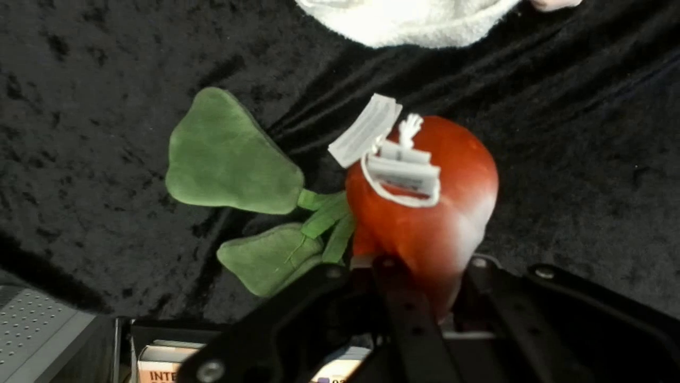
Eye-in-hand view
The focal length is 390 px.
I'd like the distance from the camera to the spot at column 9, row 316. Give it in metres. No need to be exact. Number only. 0.96
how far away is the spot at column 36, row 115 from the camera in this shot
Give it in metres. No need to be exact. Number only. 0.23
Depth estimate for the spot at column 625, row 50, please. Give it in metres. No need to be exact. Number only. 0.20
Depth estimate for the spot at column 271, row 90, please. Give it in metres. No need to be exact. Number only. 0.22
